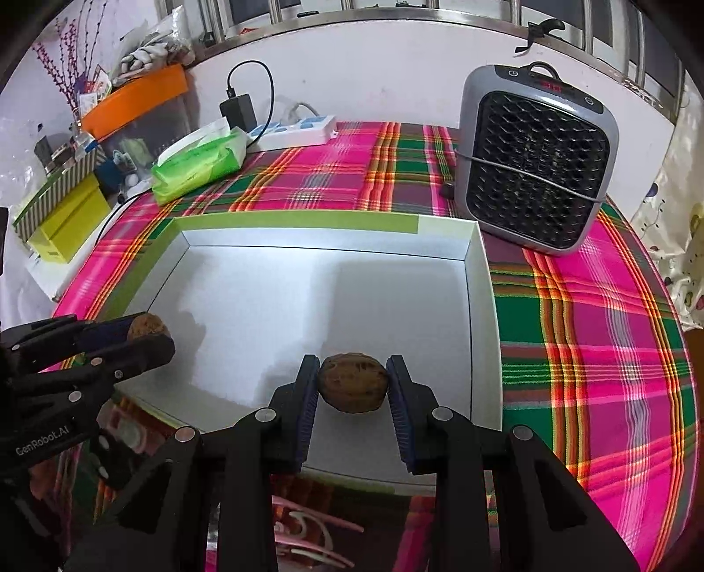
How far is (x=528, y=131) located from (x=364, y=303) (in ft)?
0.500

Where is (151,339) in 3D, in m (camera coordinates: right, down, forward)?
(-0.105, 0.023, 0.114)

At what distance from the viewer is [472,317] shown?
0.141 metres

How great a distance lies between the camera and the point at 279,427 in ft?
0.245

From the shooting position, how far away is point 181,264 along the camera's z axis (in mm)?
206

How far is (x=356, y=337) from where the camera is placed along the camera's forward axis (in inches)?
5.87

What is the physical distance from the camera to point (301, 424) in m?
0.078

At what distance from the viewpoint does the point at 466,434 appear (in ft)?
0.221

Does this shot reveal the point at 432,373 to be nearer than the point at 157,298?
Yes

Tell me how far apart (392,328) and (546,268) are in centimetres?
13.6

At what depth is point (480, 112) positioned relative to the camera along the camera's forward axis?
0.417 ft

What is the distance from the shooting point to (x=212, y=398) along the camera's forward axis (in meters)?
0.133

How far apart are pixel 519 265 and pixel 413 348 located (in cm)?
10.8

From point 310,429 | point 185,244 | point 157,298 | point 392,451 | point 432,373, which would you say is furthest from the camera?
point 185,244

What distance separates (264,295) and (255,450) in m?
0.124

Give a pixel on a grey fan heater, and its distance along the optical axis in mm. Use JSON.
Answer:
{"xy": [534, 162], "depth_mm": 128}

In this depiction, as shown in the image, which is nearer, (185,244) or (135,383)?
(135,383)

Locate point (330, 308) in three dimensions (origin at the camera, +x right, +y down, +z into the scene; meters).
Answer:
(-0.012, 0.008, 0.163)
